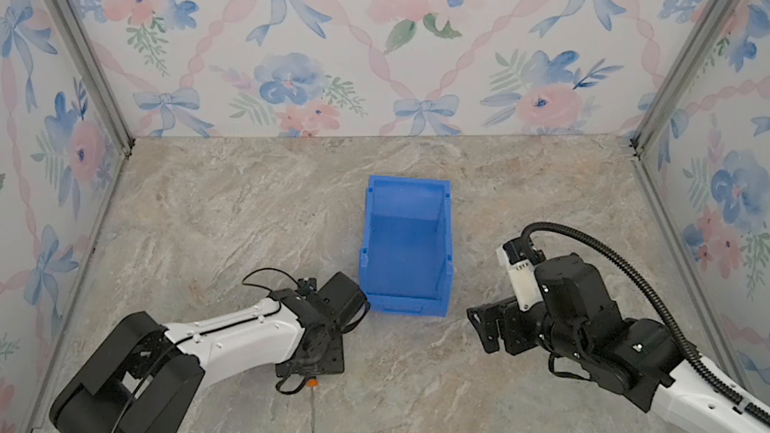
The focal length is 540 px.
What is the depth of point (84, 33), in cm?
103.3
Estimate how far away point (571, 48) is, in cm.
107.4
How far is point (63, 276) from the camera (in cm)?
102.0
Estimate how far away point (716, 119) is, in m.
1.023
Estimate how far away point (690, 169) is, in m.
1.093
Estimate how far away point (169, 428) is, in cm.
46.6
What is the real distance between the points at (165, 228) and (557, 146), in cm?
86.6
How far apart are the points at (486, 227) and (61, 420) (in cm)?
81.3
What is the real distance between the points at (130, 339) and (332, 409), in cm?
46.6
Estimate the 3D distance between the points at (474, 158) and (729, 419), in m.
0.770
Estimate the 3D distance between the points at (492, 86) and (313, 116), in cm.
39.3
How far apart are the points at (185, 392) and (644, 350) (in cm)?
44.8
